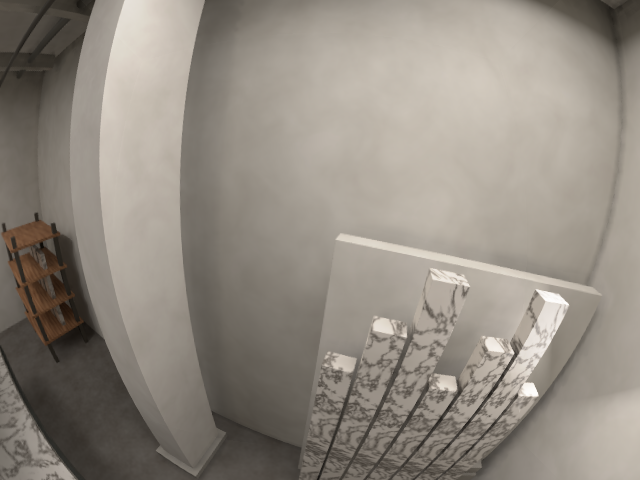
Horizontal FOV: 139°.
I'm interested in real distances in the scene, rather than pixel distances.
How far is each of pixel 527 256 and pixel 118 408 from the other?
3.86 metres

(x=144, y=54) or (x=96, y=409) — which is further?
(x=96, y=409)

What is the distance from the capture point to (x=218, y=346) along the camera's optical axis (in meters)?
1.87

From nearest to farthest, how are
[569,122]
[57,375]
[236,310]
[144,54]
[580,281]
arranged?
[144,54], [569,122], [580,281], [236,310], [57,375]

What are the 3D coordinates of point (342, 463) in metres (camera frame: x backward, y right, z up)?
(-1.284, 0.147, -1.459)

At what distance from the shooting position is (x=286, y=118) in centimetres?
123.2

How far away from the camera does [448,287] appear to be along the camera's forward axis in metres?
0.80

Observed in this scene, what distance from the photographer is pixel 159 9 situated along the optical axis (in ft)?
2.23

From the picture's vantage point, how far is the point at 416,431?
103.2cm

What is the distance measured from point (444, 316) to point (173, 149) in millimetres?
1388

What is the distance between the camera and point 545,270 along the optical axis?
1.05 metres

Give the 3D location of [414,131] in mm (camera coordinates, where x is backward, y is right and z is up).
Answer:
(-1087, 433, 498)

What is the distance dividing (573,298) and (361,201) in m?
1.19

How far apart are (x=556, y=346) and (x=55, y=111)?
5.31m

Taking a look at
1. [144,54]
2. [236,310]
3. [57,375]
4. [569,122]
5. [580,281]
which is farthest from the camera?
[57,375]

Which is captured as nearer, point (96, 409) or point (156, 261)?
point (156, 261)

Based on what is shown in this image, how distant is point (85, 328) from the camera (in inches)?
110.30

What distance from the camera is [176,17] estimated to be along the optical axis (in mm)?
788

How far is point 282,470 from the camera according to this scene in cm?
178.3

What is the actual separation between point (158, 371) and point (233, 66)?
1.81 m

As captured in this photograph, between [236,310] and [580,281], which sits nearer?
[580,281]

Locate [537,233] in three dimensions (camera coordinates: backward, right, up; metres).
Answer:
(-1.026, 1.111, 0.033)

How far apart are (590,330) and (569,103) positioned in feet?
4.01
